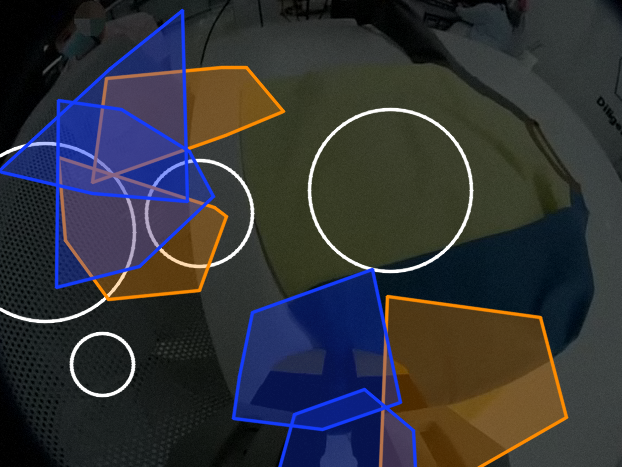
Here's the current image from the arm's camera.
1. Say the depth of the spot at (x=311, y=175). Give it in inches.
6.3
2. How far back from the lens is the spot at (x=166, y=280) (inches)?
5.3
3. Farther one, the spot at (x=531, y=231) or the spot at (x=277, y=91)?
spot at (x=277, y=91)
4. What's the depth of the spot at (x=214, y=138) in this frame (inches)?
7.4
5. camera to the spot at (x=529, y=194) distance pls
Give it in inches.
5.9
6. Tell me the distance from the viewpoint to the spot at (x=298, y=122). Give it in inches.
7.3
